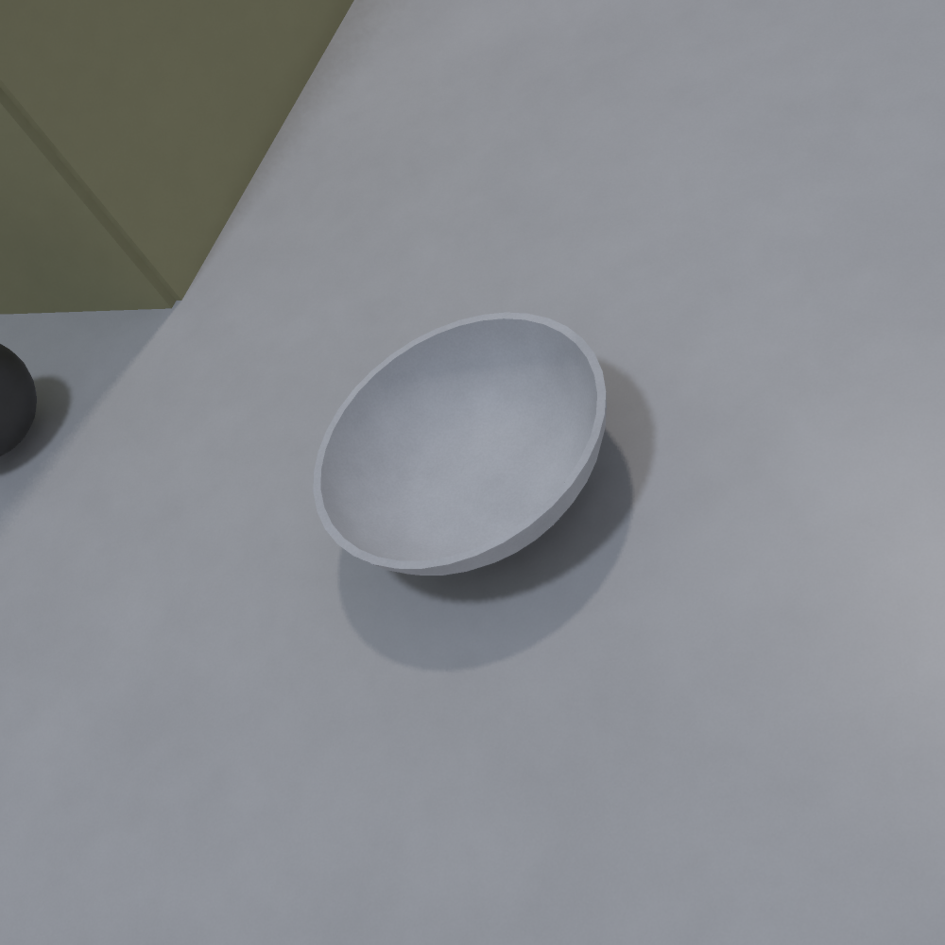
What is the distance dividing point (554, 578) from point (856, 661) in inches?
4.19

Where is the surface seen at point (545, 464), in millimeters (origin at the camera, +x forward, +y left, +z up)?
(493, -26, 3)

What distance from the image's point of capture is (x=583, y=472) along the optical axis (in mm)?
449

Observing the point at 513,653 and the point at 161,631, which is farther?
the point at 161,631

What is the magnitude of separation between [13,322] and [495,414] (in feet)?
1.021

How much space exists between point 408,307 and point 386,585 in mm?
140

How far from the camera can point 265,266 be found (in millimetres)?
646

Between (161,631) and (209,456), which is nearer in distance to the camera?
(161,631)

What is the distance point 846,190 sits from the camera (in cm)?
51.9

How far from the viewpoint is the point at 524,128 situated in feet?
2.054

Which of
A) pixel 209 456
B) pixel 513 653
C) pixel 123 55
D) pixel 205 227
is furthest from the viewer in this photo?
pixel 205 227

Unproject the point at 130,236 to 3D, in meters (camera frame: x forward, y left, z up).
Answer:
(0.628, 0.153, 0.106)

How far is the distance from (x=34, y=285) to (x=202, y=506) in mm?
191

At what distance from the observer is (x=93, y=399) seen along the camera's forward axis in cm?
63.9

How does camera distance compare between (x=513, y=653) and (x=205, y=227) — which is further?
(x=205, y=227)

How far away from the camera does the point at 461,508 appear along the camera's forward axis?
1.632 ft

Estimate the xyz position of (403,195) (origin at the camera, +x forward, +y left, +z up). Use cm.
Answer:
(63.4, 3.1, 12.5)

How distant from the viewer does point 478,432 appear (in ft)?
1.696

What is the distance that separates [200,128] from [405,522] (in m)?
0.264

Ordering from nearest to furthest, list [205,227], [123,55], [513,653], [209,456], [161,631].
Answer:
[513,653]
[161,631]
[209,456]
[123,55]
[205,227]

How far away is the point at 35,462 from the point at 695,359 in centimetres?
30.6

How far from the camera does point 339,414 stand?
512 mm

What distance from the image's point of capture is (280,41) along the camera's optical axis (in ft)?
2.333
